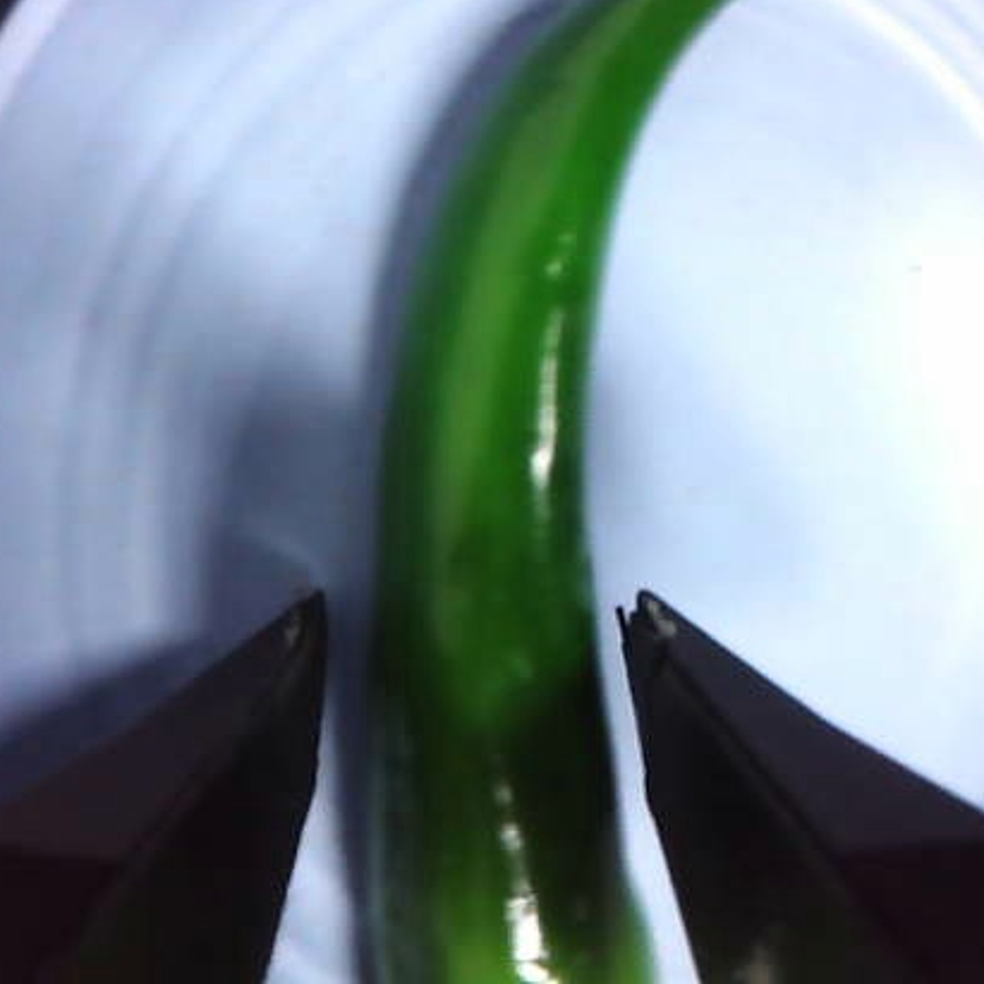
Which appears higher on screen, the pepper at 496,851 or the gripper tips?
the gripper tips
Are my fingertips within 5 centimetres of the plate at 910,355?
no
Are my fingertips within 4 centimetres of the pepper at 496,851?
yes
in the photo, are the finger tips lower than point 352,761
no
